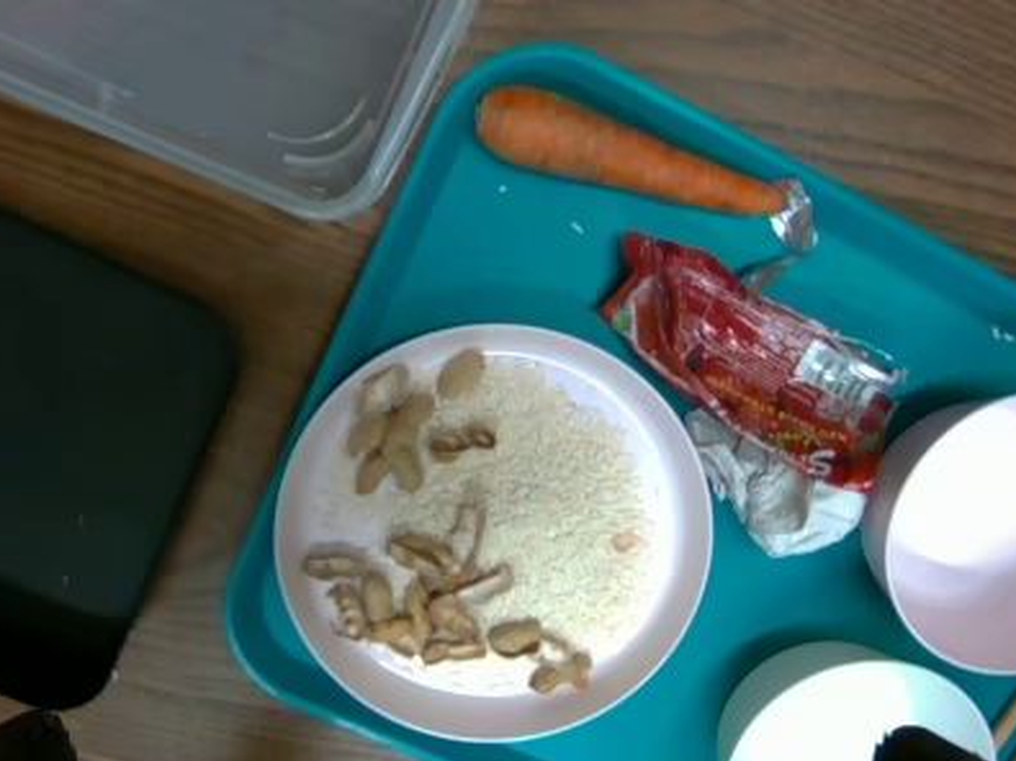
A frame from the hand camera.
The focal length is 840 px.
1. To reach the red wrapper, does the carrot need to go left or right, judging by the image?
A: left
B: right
B: right
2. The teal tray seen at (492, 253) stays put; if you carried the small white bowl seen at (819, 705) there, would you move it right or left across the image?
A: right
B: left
B: left
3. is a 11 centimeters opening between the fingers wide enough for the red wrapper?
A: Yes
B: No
A: Yes
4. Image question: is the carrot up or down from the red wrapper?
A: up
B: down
A: up
